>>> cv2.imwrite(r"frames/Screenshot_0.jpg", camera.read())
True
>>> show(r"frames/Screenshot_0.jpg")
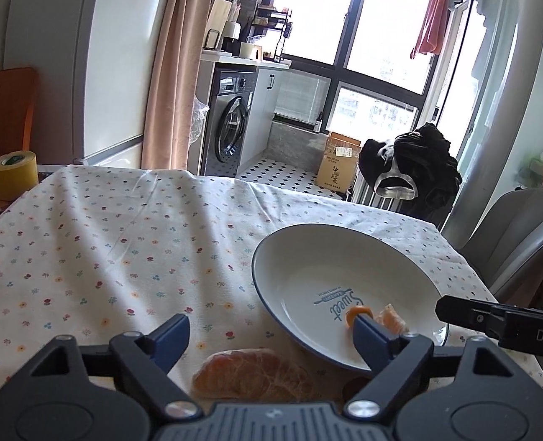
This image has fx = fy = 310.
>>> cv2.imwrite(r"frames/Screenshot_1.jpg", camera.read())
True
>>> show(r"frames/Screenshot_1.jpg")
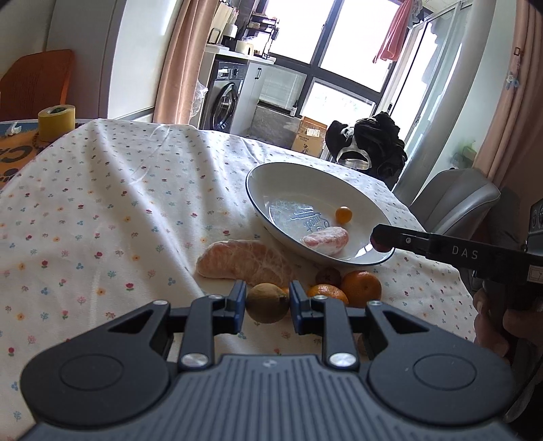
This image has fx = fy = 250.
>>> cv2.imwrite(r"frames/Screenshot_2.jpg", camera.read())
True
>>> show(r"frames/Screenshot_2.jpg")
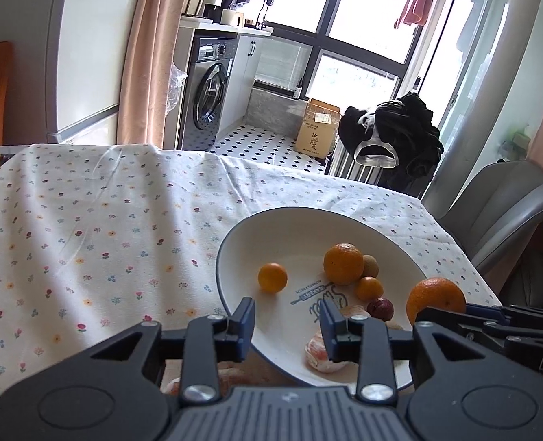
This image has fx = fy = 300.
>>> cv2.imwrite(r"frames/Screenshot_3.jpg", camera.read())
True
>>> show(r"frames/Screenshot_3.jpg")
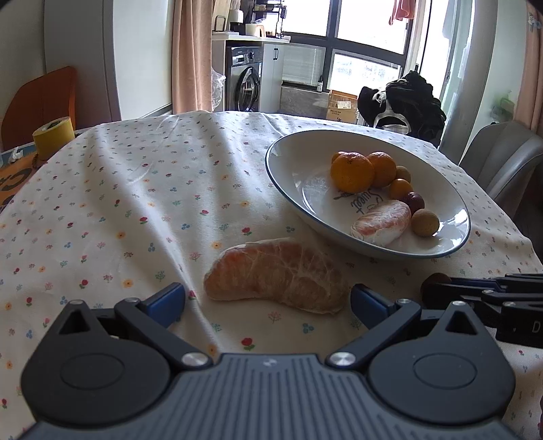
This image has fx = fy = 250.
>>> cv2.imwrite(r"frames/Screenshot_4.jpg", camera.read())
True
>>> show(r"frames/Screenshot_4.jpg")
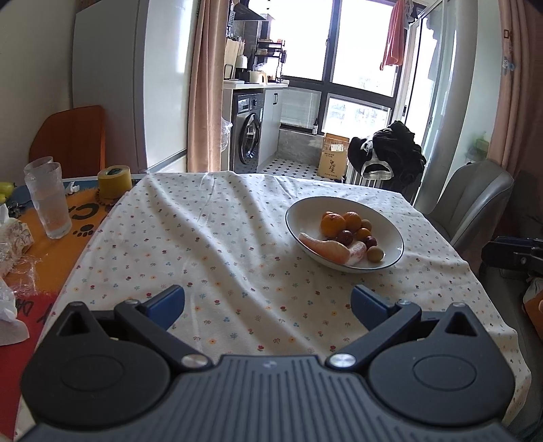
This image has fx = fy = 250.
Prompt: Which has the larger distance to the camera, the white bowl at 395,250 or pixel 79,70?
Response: pixel 79,70

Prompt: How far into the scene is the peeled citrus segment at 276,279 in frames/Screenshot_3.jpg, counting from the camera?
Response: 154 millimeters

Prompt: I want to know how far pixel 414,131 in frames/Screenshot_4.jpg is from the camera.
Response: 1756 millimeters

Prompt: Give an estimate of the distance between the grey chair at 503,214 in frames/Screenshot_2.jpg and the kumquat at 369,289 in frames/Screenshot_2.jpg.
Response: 972 millimeters

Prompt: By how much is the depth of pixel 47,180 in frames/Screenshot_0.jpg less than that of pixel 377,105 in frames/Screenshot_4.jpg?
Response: 2033 millimeters

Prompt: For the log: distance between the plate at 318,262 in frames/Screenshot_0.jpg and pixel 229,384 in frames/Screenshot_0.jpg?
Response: 184 millimeters

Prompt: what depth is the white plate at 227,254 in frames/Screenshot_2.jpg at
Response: 240 millimeters

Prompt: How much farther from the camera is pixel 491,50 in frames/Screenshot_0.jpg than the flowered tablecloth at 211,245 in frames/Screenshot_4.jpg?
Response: 740 millimeters

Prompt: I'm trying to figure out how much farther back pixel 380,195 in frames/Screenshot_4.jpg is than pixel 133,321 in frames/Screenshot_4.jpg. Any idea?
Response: 555 millimeters

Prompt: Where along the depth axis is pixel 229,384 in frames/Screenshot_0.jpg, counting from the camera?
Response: 197 millimeters

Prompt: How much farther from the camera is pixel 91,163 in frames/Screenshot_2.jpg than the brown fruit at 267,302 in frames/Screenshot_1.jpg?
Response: 231 millimeters

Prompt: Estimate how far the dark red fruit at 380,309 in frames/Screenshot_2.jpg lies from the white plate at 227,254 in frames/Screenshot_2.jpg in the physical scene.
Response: 141 millimeters

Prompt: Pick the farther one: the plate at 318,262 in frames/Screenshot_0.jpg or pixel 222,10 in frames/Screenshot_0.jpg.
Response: pixel 222,10 in frames/Screenshot_0.jpg

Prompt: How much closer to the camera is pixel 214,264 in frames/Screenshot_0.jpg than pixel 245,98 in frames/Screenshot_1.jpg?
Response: 1868 millimeters

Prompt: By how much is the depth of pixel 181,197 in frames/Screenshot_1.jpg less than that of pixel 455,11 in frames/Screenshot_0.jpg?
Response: 1246 millimeters

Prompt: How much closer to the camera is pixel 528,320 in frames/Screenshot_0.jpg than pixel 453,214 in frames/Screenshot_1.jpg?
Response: 735 millimeters

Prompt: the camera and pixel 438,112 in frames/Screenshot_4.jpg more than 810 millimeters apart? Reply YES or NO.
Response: YES

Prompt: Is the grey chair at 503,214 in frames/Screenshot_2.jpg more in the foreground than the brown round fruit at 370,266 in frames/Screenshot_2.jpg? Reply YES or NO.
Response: NO

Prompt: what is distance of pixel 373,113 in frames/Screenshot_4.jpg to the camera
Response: 2527 millimeters

